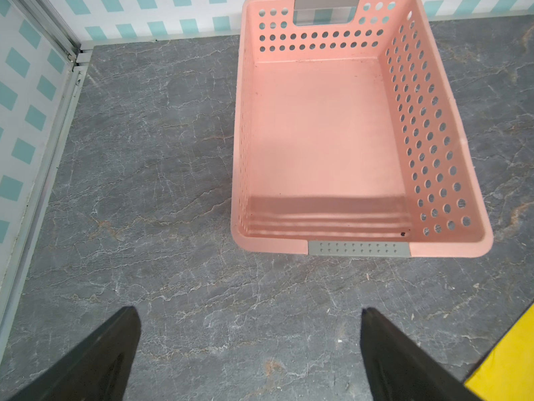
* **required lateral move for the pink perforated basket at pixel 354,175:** Right
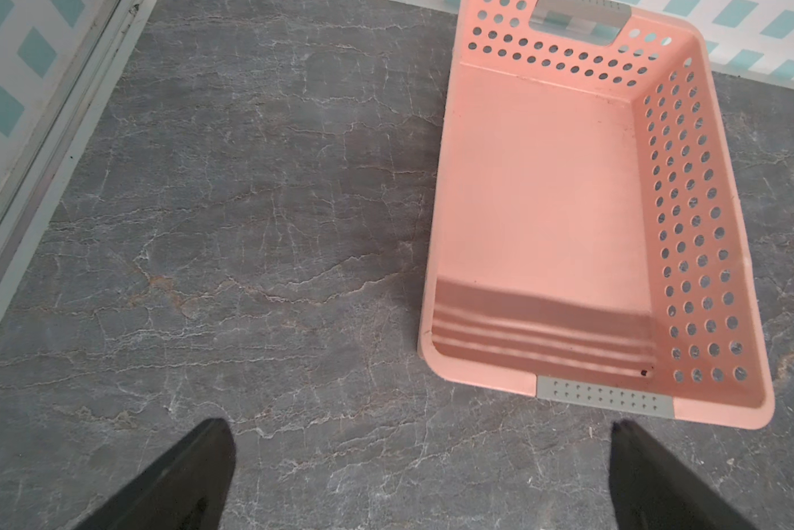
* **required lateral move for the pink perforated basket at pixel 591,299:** Right
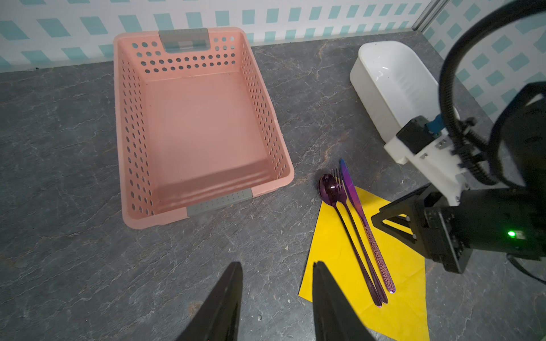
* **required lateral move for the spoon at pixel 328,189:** Right
